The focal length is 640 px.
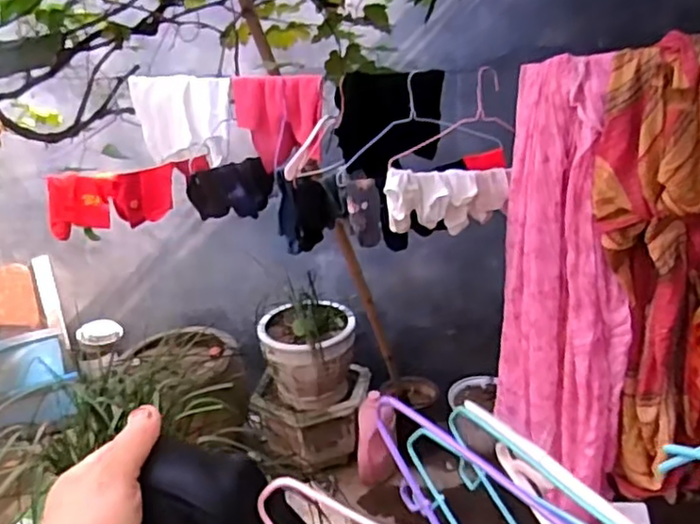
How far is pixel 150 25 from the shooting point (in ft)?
5.794

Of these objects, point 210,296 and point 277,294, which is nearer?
point 277,294

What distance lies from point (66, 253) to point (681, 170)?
2.366 m

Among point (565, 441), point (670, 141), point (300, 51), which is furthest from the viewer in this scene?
point (300, 51)

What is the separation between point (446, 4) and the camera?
6.710ft

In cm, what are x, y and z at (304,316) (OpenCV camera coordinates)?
(-16.4, 19.5, 229.2)

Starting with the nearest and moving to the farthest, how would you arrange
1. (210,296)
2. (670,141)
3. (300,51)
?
1. (670,141)
2. (300,51)
3. (210,296)

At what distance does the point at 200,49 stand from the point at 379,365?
4.305ft

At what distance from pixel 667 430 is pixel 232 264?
1.809 m

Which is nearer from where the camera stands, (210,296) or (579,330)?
(579,330)

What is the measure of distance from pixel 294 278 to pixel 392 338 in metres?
0.455

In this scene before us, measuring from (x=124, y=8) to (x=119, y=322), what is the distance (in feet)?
4.752

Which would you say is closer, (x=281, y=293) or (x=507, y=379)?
(x=507, y=379)

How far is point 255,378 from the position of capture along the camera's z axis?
259.6 cm

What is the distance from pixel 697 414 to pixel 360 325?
1364 millimetres

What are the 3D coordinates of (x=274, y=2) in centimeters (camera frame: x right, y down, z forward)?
(-21.3, -72.9, 179.0)

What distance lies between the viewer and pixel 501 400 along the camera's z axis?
1.349 meters

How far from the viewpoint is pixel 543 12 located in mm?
1956

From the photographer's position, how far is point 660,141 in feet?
3.381

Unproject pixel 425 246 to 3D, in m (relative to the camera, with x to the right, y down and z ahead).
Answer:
(0.277, -0.057, 2.330)

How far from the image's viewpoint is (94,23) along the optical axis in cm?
179.5

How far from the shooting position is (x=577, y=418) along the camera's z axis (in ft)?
4.081

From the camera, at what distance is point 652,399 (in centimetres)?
118.1
